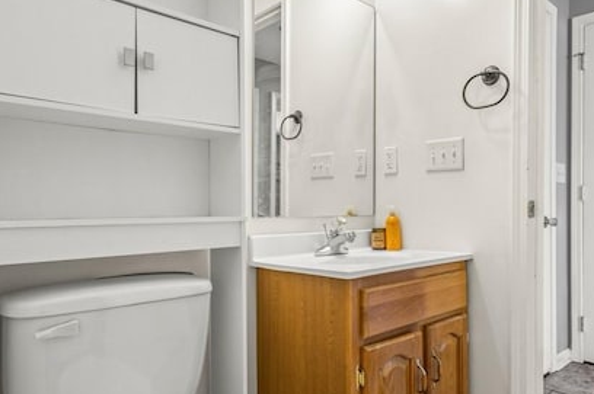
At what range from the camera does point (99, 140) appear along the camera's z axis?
147cm

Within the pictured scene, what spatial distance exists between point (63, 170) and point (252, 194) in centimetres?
58

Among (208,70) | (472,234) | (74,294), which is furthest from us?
(472,234)

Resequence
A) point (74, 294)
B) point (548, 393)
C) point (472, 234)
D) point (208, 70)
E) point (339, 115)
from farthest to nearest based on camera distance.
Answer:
point (548, 393) > point (339, 115) > point (472, 234) > point (208, 70) > point (74, 294)

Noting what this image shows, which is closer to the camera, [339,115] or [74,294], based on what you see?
[74,294]

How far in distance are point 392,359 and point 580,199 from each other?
2089mm

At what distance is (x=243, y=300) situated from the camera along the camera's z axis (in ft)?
4.72

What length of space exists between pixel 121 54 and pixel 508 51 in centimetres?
122

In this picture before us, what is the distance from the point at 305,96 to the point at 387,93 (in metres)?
0.38

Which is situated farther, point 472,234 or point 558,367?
point 558,367

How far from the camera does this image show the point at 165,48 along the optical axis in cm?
134

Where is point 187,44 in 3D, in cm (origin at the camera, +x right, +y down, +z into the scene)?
(-29, -41, 137)

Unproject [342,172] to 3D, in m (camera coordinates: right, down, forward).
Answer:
(0.20, -0.10, 1.98)

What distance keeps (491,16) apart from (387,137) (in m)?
0.61

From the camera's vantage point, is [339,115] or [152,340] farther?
[339,115]

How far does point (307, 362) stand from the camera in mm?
1403

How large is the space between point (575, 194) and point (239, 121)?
7.67 ft

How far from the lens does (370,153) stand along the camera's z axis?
206cm

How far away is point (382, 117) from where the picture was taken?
6.73 feet

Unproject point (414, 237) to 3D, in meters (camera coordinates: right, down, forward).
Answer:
(0.48, 0.17, 1.89)

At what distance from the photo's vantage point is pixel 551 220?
8.47 ft

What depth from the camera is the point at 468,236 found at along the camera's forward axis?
5.58ft

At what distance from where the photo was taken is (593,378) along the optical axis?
2511 millimetres
